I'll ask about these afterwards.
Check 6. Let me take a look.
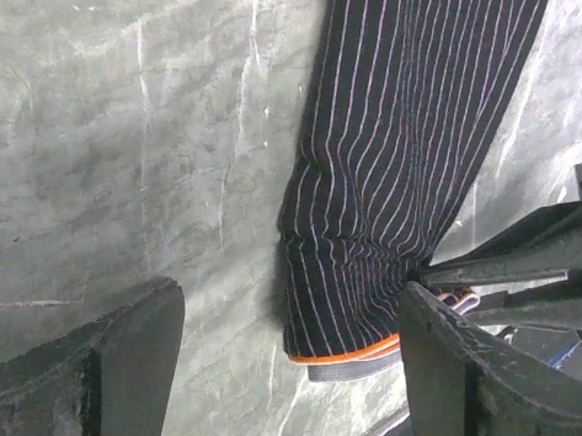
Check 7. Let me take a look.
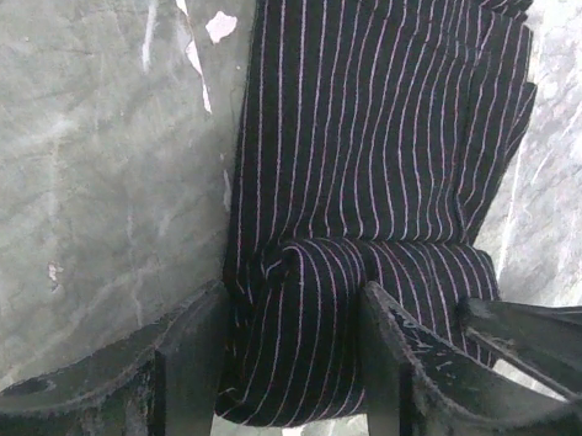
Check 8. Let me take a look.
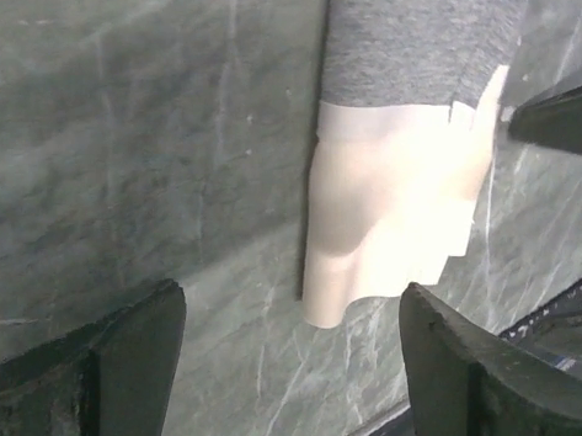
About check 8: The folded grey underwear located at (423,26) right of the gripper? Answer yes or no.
yes
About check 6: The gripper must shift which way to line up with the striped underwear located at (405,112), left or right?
right
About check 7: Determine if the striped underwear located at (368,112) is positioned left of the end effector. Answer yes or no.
no
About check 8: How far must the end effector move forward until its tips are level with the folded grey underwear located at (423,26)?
5.9 cm
